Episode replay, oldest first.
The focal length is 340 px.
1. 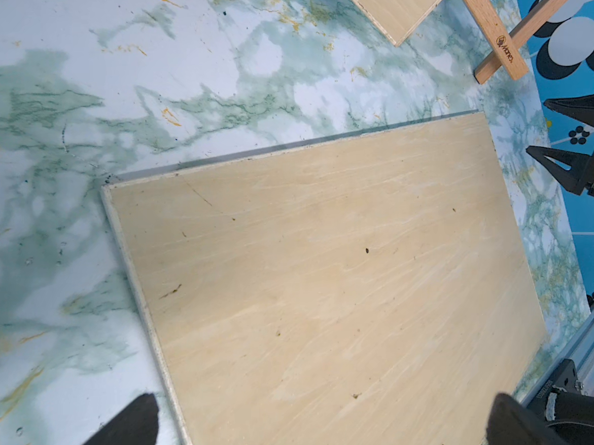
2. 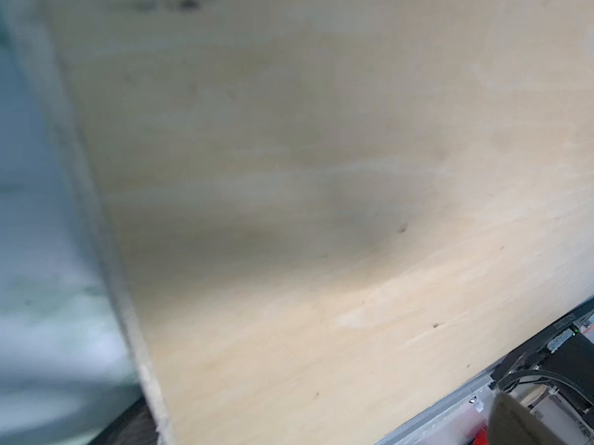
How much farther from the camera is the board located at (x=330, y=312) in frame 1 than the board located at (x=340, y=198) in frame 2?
17.5 centimetres.
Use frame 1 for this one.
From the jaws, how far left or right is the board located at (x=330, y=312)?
Right: 1.1 centimetres.
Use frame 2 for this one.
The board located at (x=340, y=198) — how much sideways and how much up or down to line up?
Right: 0.5 centimetres, then up: 5.8 centimetres.
